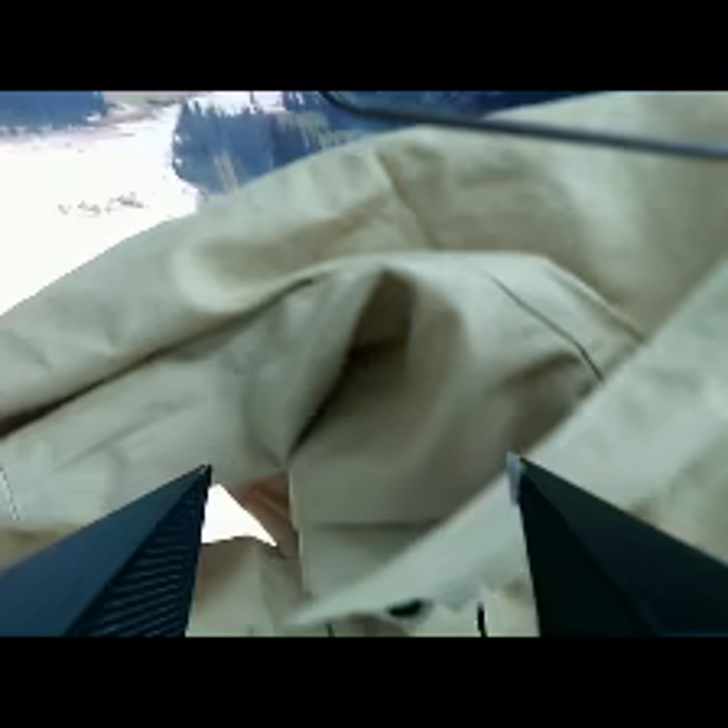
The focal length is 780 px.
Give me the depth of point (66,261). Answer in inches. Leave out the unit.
17.7
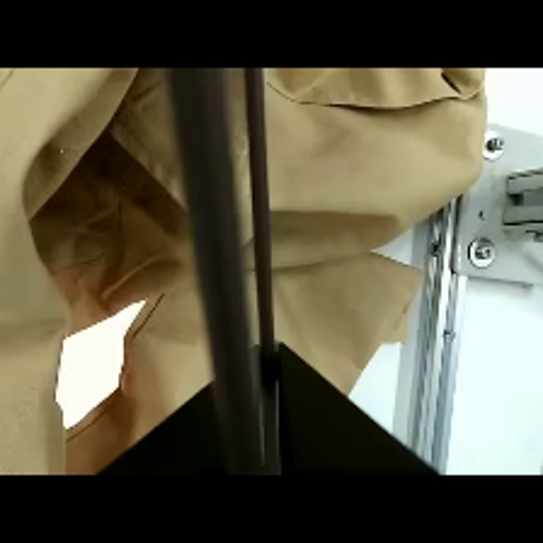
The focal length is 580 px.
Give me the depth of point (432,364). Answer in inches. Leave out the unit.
14.2
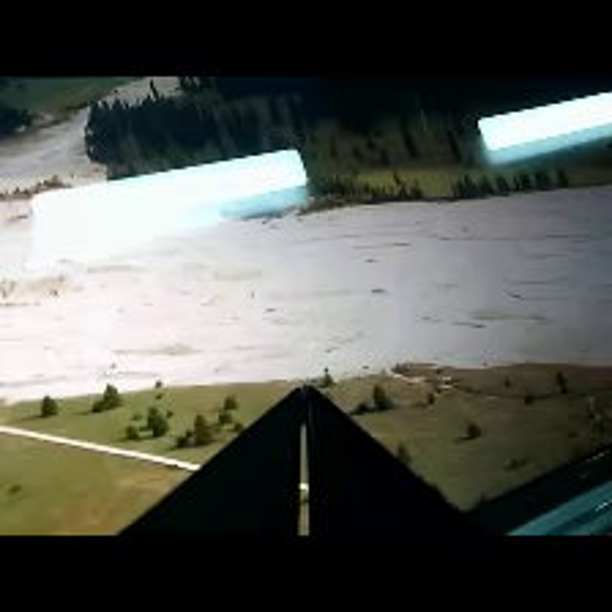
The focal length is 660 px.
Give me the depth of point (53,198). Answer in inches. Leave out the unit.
19.1
